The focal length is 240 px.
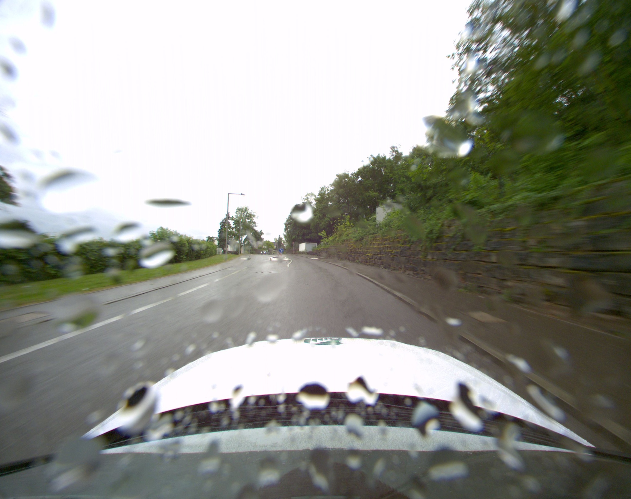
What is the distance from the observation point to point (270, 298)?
7.51 meters

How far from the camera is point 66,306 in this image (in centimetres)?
631

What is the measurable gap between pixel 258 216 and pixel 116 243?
57.9 m

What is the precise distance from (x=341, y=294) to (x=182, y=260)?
25.9 metres

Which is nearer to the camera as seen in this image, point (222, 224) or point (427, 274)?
point (427, 274)

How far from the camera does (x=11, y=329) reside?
4663 mm

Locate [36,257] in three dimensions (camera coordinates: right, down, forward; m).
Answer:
(-13.72, 0.44, 11.41)

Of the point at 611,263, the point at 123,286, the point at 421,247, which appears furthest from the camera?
the point at 421,247

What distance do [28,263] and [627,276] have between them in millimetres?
20341

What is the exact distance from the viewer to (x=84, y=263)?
13991 mm

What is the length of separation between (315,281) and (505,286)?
23.7 feet

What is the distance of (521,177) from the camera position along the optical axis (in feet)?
22.5

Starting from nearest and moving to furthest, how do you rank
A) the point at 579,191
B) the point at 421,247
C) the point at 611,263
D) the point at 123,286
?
the point at 611,263, the point at 579,191, the point at 123,286, the point at 421,247

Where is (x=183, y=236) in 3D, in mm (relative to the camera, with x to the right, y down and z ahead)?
(-16496, -1358, 28547)

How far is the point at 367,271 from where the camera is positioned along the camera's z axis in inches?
584

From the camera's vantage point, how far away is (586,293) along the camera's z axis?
14.3 feet

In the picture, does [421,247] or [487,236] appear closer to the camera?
[487,236]

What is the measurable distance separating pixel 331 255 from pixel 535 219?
96.8 ft

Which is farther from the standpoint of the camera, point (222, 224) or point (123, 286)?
point (222, 224)

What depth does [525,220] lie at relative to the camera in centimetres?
613

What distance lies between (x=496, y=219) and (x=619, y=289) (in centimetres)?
371

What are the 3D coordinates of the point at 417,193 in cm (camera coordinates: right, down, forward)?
(567, -313, 1371)

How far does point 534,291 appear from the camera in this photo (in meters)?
5.39
